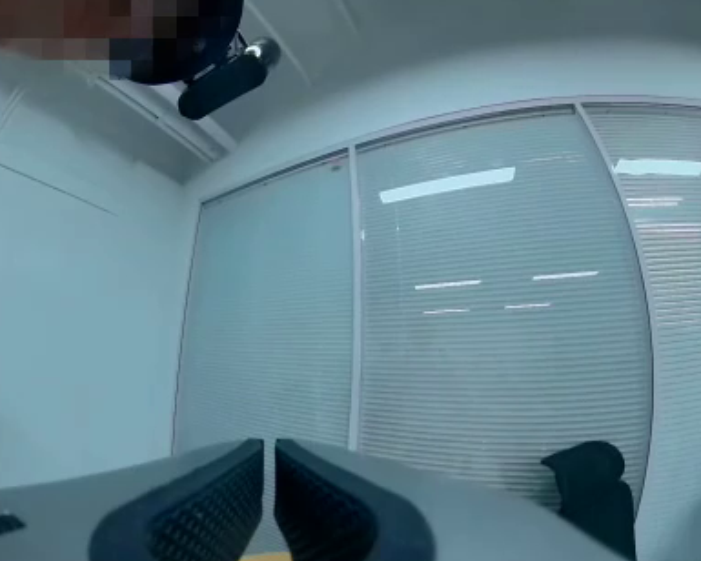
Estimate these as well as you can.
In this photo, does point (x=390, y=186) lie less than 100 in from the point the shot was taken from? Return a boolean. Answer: true
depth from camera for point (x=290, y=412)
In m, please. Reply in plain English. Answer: The range from the camera to point (x=290, y=412) is 1.085 m.
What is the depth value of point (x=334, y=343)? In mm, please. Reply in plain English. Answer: Relative to the camera, point (x=334, y=343) sits at a depth of 1119 mm.
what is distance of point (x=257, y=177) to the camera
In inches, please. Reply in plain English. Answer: Looking through the camera, point (x=257, y=177) is about 59.3 in away.
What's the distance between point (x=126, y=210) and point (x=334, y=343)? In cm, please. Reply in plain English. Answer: Taking depth into account, point (x=126, y=210) and point (x=334, y=343) are 152.3 cm apart.
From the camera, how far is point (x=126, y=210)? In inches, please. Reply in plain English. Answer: Measured from the camera, point (x=126, y=210) is 52.3 in away.
